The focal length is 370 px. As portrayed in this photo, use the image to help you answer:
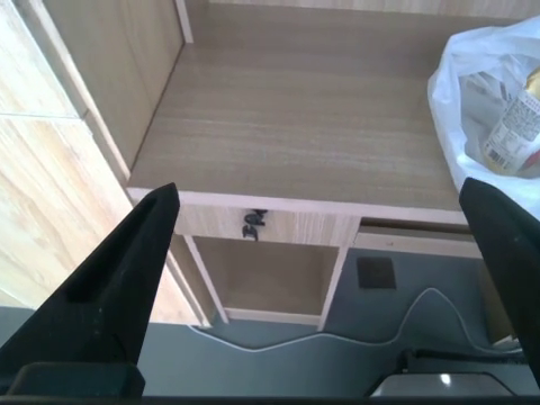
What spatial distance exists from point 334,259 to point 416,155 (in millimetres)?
274

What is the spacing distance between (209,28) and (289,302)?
0.68 meters

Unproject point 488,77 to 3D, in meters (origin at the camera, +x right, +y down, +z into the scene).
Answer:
(0.331, -0.189, 0.550)

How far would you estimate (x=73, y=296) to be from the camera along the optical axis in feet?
0.28

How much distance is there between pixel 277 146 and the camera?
20.36 inches

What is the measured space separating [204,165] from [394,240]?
299 mm

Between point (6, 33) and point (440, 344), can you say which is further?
point (440, 344)

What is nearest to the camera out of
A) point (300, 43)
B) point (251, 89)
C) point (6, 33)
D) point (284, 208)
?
point (6, 33)

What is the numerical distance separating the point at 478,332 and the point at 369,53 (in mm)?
852

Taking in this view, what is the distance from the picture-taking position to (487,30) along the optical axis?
501 millimetres

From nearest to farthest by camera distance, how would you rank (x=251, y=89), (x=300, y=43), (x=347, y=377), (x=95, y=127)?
(x=95, y=127), (x=251, y=89), (x=300, y=43), (x=347, y=377)

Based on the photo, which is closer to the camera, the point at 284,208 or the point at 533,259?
the point at 533,259

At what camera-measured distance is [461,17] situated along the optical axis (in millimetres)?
711

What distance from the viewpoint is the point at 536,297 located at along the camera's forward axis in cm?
8.8

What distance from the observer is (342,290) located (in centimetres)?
112.5

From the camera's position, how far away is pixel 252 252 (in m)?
1.06

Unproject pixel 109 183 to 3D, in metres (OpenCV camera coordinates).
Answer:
(-0.206, -0.023, 0.490)

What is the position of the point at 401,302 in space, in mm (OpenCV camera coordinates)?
(395, 299, 1095)

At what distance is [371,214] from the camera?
0.47 metres

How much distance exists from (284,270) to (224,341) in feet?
0.86

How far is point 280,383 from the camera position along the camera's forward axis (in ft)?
3.23

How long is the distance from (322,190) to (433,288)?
2.701 ft

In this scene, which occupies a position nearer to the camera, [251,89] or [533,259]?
[533,259]
